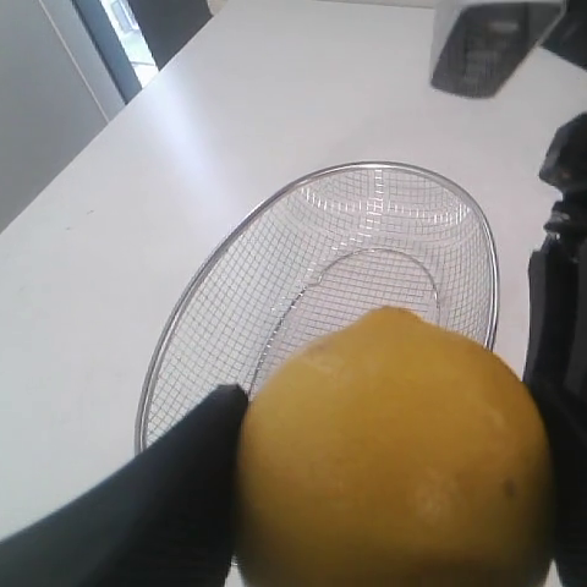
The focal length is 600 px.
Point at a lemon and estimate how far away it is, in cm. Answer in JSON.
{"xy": [393, 457], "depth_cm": 8.7}
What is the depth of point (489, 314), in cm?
37.7
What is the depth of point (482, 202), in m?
0.530
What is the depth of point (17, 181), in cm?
96.5
